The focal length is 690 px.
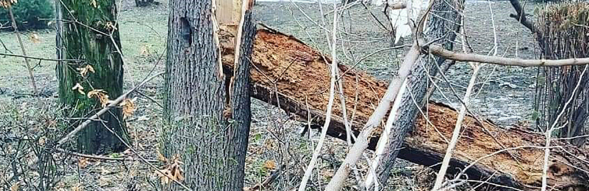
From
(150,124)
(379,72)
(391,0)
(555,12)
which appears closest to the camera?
(391,0)

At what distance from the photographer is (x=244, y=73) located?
369cm

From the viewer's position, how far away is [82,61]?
4.91 metres

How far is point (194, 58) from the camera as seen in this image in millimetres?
3527

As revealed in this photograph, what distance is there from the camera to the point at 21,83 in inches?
349

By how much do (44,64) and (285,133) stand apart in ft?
24.7

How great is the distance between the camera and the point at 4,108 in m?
3.78

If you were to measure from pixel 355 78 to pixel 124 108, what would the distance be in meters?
1.37

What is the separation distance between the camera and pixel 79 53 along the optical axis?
5.01 meters

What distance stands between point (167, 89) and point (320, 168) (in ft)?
5.75

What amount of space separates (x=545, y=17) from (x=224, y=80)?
2.87 metres

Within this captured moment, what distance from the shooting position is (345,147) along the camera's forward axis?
5793 mm

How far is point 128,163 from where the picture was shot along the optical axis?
17.6 ft

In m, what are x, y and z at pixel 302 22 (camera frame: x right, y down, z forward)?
(0.17, -1.63, 15.25)

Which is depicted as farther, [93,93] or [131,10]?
[131,10]

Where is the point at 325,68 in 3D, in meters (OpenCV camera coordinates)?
(0.18, -0.16, 4.02)

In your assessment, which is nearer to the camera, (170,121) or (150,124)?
(170,121)

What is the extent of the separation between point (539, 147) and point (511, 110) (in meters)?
4.09

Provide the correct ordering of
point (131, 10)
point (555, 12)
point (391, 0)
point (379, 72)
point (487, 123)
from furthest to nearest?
1. point (131, 10)
2. point (379, 72)
3. point (555, 12)
4. point (487, 123)
5. point (391, 0)

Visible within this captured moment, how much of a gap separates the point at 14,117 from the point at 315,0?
1564 cm

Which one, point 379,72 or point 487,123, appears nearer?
point 487,123

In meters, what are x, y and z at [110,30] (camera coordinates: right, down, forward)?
(-1.34, -0.48, 5.00)

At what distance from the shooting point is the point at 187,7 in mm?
3484
